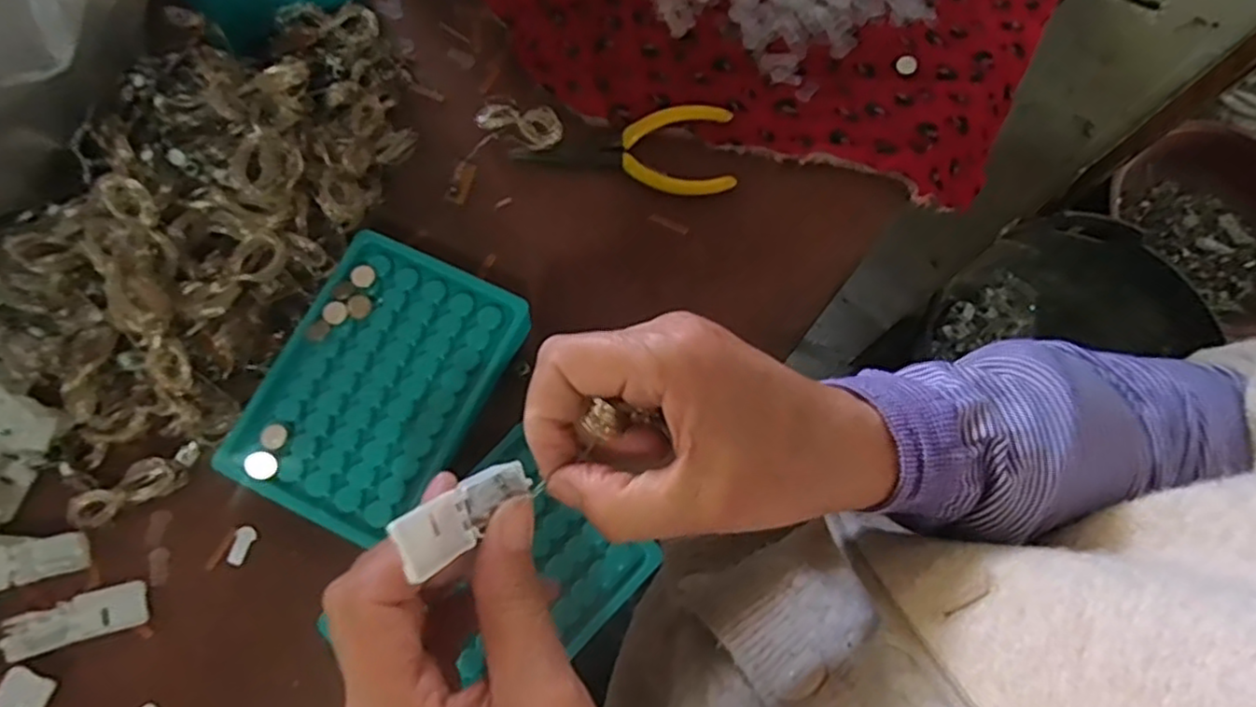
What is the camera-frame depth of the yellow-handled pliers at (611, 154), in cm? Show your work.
Edges: (511, 154), (737, 183)
Actual span across the view ~ 12.6 cm
Span in the image = sqrt((737 - 511)**2 + (183 - 154)**2) = 228 px
Focal length ~ 690 px
Distance = focal length * actual span / span in the image = 690 * 12.6 / 228 = 38.1 cm
